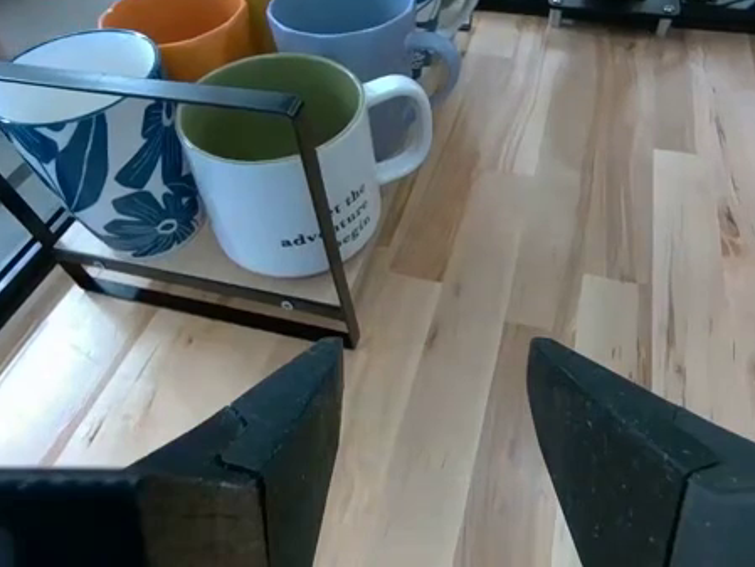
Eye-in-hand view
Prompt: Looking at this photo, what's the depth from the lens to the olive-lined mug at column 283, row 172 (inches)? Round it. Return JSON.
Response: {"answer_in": 10}

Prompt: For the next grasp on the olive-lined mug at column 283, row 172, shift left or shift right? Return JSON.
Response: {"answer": "left"}

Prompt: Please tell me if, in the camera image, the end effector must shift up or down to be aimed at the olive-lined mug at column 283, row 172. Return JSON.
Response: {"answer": "up"}

